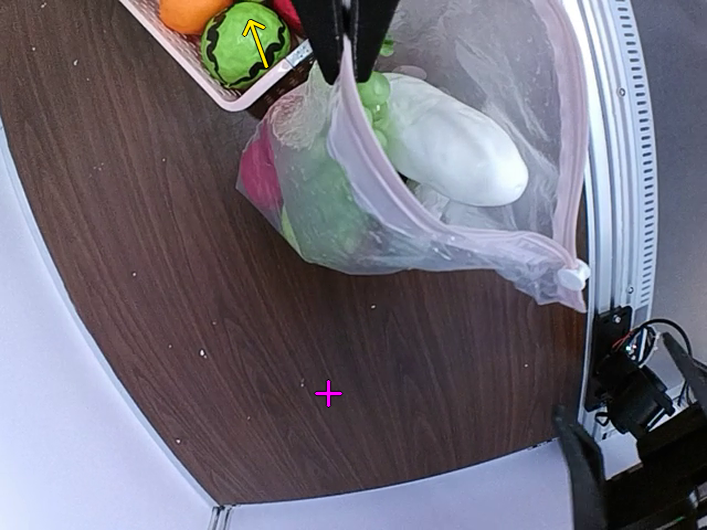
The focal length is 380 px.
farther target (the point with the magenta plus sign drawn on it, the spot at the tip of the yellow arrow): The point with the magenta plus sign drawn on it
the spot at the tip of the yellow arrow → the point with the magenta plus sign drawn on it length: 44.7 cm
